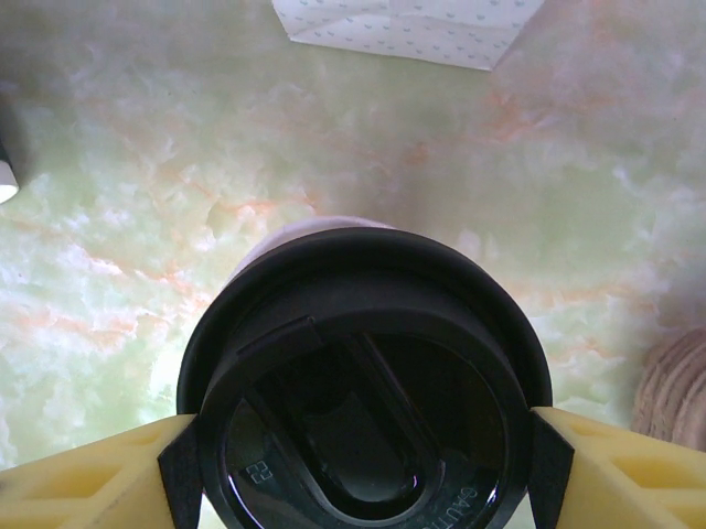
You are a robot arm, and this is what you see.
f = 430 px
Operator: Find the depth of the surface at (423, 201). Measure in meters. Return JSON.
Robot: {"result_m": 0.238}
Operator: How far apart are the surface at (435, 397) and the surface at (148, 86) in real space, point to point, in meters? Return JSON.
Robot: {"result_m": 0.243}
Operator: Is the surface at (177, 214) less than 0.57 m away from where the picture was taken? Return JSON.
Robot: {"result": true}
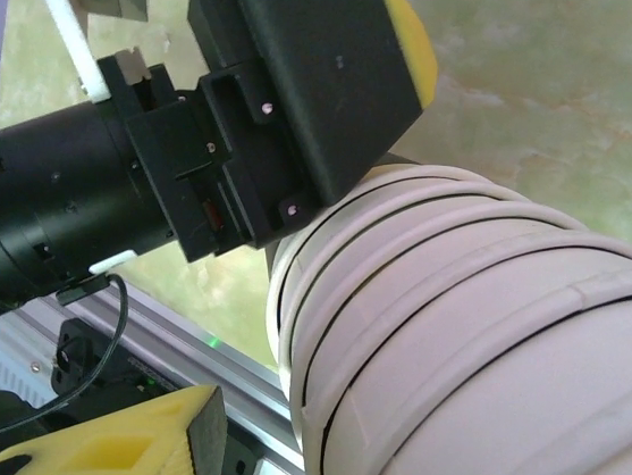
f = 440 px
Operator: Find the depth of the surface at (241, 9). Measure in meters. Return JSON.
Robot: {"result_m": 0.105}
Operator: How far apart are the surface at (134, 141) and the surface at (277, 423) in real space, point to point, in meters? Return JSON.
Robot: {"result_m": 0.232}
Operator: Is the surface at (133, 334) less than 0.16 m away from where the picture was taken? Return JSON.
Robot: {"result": false}
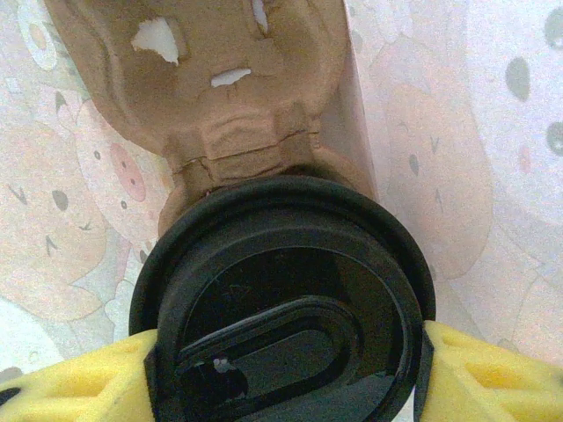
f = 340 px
Operator: Find the depth of the surface at (229, 191). Measure in meters. Return JSON.
Robot: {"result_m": 0.090}
Operator: How far apart are the surface at (229, 191) and the surface at (171, 344) in real space, point to point, in meters? Return JSON.
Robot: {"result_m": 0.040}
Operator: Is the surface at (220, 387) less than 0.2 m away from where the picture was taken? Return JSON.
Robot: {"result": true}
